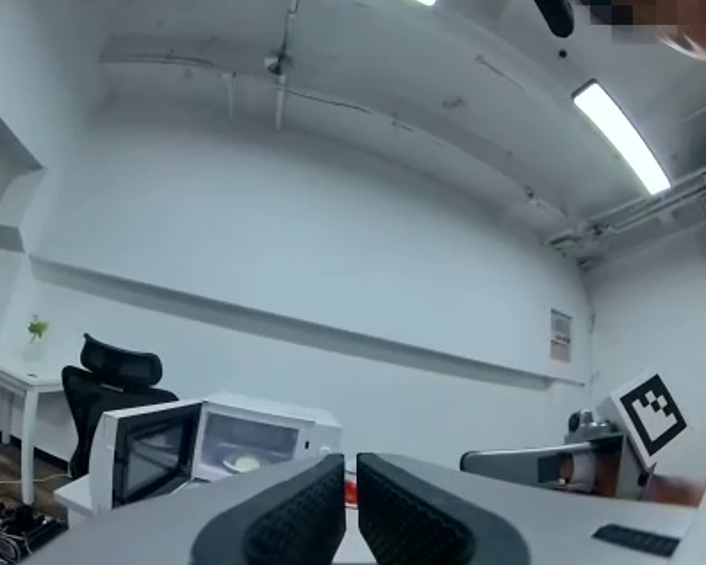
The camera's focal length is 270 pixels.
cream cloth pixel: not visible
3D dist the point at 402,419 to the microwave at 246,446: 1.52 m
